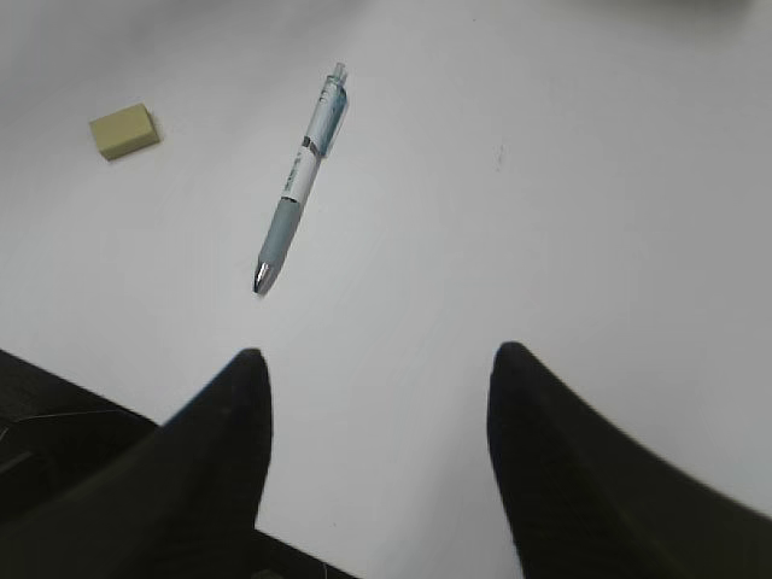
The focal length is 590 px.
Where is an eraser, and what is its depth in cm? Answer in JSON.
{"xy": [124, 132], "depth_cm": 33.2}
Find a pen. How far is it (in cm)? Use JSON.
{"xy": [333, 101], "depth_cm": 34.4}
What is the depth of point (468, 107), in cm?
34.9
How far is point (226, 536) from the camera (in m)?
0.09
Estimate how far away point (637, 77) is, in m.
0.35
